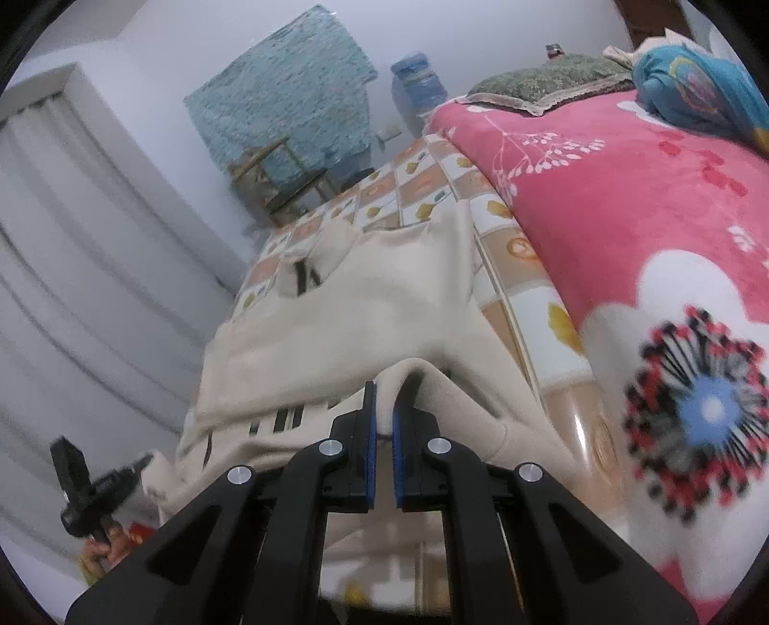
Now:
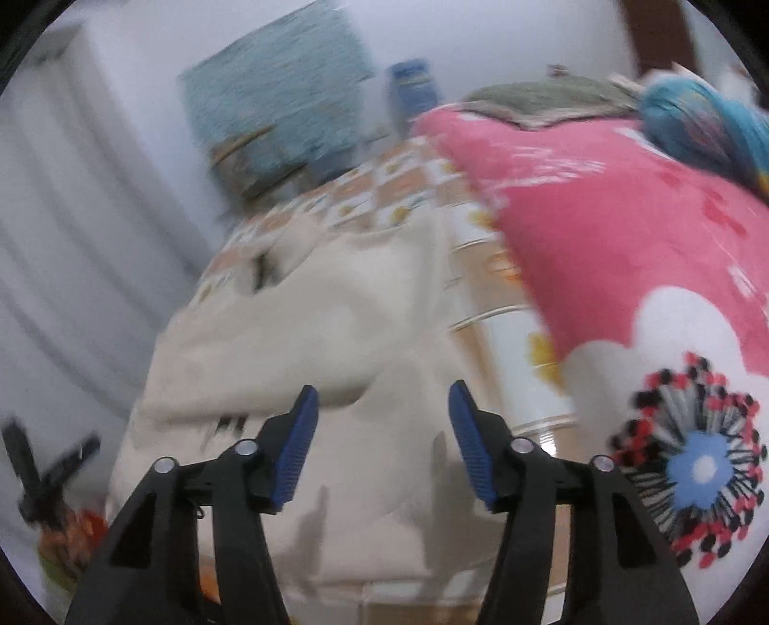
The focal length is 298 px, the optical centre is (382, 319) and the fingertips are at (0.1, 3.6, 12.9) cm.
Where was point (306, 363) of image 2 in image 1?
[353, 353]
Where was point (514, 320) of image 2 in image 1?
[535, 295]
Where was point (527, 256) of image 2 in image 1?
[541, 237]
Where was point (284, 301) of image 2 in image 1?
[327, 300]
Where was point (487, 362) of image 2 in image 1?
[516, 333]
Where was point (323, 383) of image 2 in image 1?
[371, 369]
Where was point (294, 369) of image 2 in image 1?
[343, 360]
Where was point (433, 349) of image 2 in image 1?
[468, 328]
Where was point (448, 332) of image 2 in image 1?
[479, 312]
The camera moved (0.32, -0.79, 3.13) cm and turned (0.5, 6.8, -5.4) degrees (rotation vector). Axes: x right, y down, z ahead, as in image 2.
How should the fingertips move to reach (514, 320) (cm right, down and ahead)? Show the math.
Match in image 1: (535, 295)
Lens distortion: too large to triangulate
Depth by eye: about 20.5 cm
Right of the camera: about 9.7 cm
Down from the camera: about 0.1 cm
Offset = (right, down, depth) - fingertips = (9.7, 0.1, 20.5) - (0.1, 3.6, 12.9) = (9.6, -3.5, 7.6) cm
Between the fingers? no
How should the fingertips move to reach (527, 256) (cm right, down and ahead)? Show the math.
Match in image 1: (541, 237)
Lens distortion: too large to triangulate
Depth by eye: about 24.4 cm
Right of the camera: about 13.2 cm
Down from the camera: about -5.7 cm
Offset = (right, down, depth) - fingertips = (13.2, -5.7, 24.4) - (0.1, 3.6, 12.9) = (13.1, -9.3, 11.5) cm
Between the fingers? no
